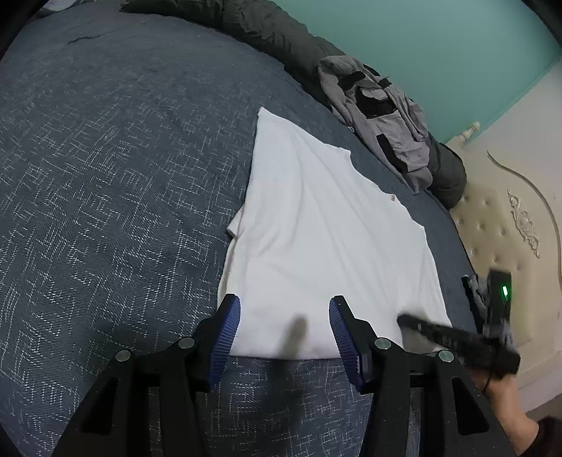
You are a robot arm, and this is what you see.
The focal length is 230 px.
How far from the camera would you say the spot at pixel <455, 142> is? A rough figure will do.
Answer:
106 cm
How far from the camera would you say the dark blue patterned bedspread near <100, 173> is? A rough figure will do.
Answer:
12 cm
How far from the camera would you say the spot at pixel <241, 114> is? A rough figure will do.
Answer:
27 cm
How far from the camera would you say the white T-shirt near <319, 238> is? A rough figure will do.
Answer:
21 cm
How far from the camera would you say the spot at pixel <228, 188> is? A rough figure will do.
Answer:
18 cm
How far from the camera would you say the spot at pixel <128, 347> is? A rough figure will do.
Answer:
8 cm
